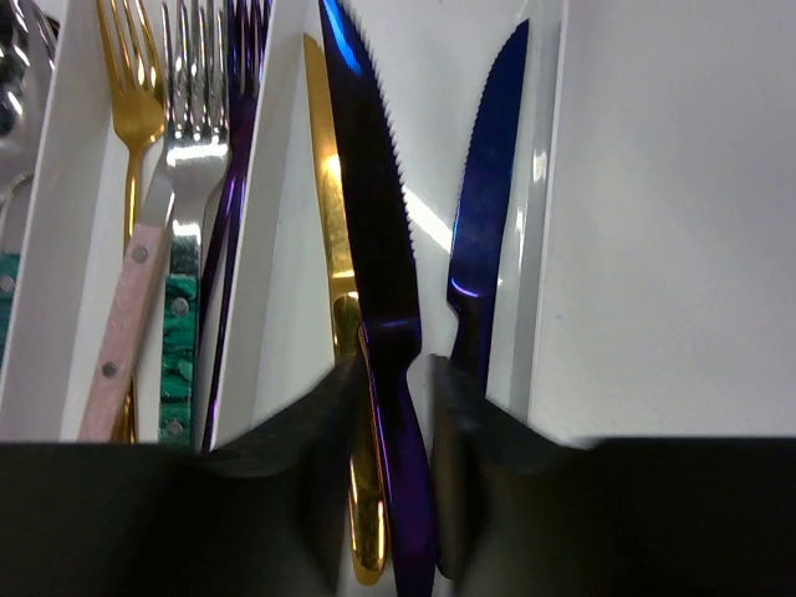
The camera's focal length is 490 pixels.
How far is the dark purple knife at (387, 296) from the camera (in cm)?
18.1
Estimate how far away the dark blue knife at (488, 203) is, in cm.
18.8
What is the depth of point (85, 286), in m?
0.198
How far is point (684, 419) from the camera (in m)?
0.180
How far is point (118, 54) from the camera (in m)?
0.197
